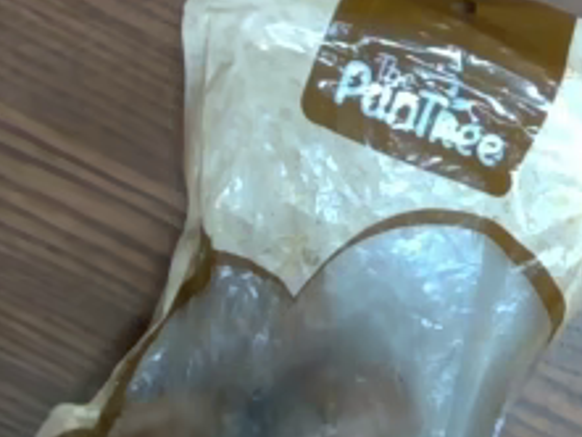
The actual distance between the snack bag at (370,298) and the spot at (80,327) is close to 9 cm.
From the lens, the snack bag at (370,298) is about 24 cm away.
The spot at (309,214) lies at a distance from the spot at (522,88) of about 7 cm.
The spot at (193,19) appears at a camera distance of 25 cm.
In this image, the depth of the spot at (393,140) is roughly 25 cm.
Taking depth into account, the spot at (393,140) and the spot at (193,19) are 7 cm apart.
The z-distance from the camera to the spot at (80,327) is 28 cm.
